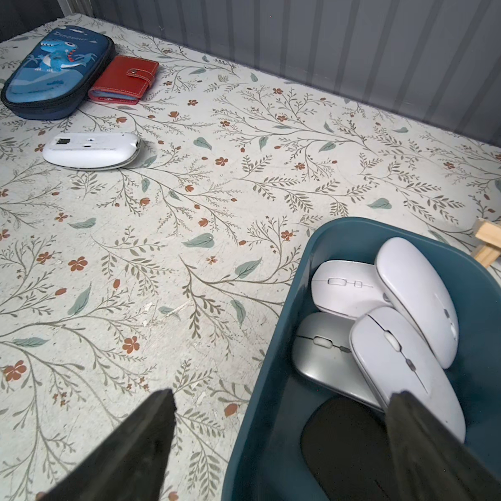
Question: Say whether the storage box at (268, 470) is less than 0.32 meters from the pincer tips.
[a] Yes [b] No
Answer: a

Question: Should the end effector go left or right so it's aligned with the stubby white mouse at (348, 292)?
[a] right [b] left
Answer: a

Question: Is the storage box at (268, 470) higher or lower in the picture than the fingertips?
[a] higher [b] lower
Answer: b

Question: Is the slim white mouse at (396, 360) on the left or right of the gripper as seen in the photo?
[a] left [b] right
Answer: b

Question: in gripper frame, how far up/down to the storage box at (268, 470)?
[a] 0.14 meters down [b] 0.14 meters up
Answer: a

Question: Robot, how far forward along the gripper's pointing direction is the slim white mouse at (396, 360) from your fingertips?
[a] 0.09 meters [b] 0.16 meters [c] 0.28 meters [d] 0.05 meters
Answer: a

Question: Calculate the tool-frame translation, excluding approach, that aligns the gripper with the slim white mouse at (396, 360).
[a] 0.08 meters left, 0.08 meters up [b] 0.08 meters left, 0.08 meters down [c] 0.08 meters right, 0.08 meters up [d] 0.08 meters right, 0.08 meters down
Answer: d

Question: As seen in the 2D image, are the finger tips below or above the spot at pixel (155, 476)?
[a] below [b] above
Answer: b

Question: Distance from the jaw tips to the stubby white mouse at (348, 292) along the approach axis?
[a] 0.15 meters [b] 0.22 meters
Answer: a

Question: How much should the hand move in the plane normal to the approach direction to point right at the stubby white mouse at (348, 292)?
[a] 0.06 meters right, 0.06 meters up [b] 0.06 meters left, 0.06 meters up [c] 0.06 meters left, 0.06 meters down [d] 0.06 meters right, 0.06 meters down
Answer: d

